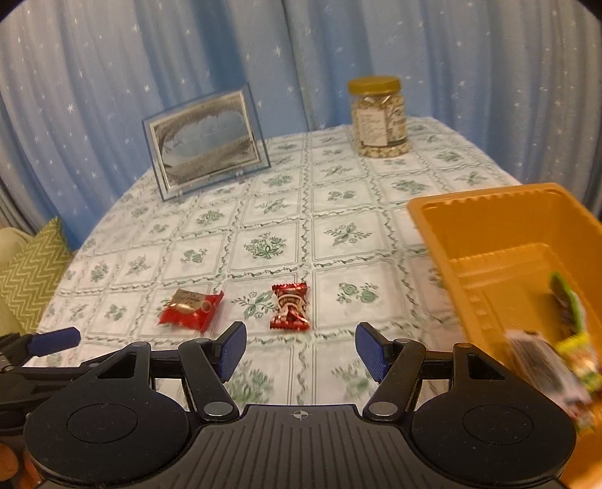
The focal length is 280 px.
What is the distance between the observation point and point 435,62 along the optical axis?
56.9cm

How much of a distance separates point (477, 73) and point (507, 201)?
2.198 ft

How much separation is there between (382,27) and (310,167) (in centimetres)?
44.8

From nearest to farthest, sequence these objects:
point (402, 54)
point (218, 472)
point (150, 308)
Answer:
1. point (218, 472)
2. point (150, 308)
3. point (402, 54)

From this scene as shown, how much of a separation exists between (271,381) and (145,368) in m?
0.162

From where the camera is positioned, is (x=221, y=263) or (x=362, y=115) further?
(x=362, y=115)

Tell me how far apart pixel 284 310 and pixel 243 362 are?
2.33 inches

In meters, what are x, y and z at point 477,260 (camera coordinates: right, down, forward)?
(0.186, 0.000, 0.254)

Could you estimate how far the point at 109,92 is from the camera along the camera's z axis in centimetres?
58.4

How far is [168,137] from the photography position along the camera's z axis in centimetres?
45.7

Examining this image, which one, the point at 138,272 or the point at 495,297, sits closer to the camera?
the point at 495,297

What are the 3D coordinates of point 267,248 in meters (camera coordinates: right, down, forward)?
(-0.040, -0.015, 0.340)

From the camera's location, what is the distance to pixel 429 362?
0.081 m

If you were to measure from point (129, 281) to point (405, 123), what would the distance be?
516 mm

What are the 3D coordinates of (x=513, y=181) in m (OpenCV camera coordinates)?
(0.326, -0.121, 0.327)

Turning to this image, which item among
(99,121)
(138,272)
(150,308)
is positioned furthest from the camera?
(99,121)

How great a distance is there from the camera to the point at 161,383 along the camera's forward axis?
0.215 meters

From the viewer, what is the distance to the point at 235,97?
44.9 cm

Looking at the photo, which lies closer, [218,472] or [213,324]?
[218,472]

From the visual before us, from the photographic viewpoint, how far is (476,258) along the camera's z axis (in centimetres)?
25.6

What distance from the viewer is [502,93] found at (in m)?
0.559

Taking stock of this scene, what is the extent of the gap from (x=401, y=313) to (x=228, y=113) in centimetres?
44.6

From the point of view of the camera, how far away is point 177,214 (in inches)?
18.17
